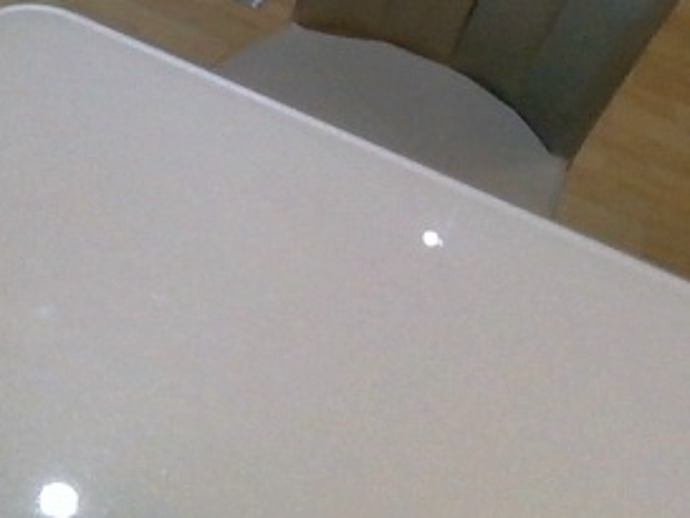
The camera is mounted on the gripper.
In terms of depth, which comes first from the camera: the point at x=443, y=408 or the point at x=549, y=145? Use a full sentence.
Depth-wise, of the point at x=443, y=408 and the point at x=549, y=145, the nearer is the point at x=443, y=408.

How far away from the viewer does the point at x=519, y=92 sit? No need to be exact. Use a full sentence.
The point at x=519, y=92 appears at a camera distance of 144 cm.

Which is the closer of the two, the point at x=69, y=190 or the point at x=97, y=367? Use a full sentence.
Of the point at x=69, y=190 and the point at x=97, y=367, the one in front from the camera's view is the point at x=97, y=367.

